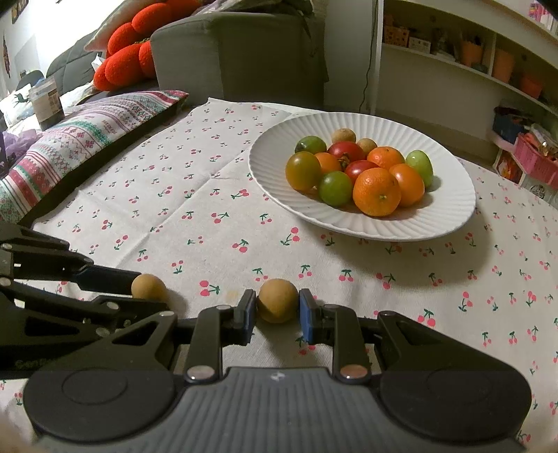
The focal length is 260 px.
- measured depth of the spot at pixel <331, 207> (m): 0.196
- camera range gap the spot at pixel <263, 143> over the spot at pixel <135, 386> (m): 0.194
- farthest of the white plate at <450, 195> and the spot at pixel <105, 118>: spot at pixel <105, 118>
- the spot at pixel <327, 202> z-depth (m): 0.197
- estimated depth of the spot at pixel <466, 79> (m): 0.786
